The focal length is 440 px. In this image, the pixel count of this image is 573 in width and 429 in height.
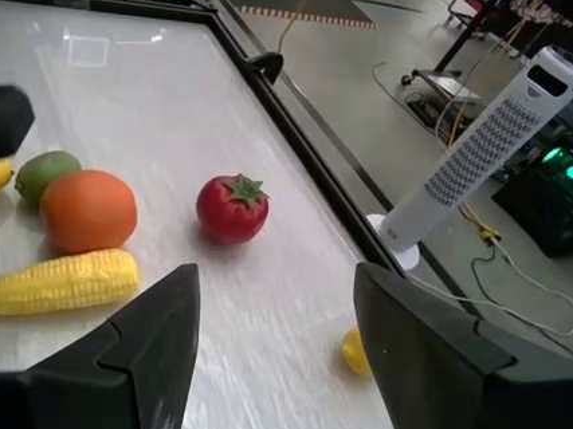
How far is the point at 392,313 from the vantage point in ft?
0.284

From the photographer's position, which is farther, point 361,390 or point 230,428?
point 361,390

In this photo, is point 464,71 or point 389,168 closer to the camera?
point 389,168

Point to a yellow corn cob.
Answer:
(57,283)

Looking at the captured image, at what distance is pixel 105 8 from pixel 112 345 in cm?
71.0

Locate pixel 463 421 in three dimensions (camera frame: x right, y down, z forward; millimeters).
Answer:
(25, 30, 67)

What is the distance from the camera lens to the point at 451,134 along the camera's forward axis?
301.0 cm

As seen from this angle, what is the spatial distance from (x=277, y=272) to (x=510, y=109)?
129.1 centimetres

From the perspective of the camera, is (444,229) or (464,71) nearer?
(444,229)

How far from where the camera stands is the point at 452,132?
301.2 cm

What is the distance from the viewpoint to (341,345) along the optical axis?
1.447ft

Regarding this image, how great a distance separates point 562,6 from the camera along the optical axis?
2690 mm

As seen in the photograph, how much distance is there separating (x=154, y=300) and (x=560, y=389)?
0.204 ft

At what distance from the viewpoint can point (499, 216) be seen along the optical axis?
103.22 inches

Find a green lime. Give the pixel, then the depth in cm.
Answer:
(46, 176), 35.2 cm

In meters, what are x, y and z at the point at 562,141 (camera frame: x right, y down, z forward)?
(1.503, -0.403, 2.552)

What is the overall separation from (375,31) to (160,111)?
3752mm

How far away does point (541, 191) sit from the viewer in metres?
2.630

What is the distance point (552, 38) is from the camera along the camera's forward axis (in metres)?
2.911
